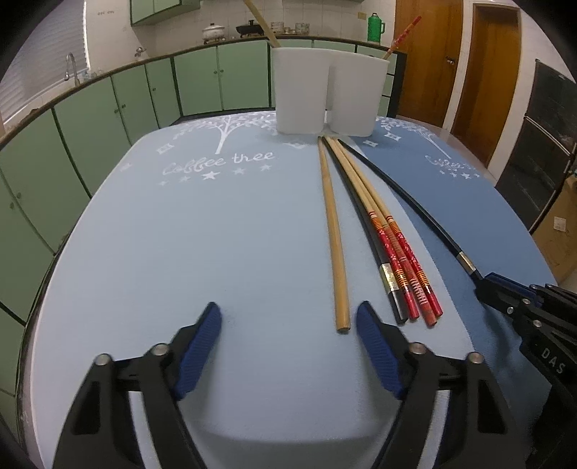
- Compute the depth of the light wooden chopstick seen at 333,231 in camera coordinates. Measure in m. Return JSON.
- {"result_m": 0.155}
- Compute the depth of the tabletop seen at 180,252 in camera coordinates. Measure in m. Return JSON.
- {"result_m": 0.146}
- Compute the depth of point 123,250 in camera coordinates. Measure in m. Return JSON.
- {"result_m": 0.147}
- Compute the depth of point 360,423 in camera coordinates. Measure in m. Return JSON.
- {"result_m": 0.080}
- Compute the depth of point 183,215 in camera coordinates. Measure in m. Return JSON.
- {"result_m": 0.170}
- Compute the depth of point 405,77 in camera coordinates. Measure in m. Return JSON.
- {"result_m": 1.691}
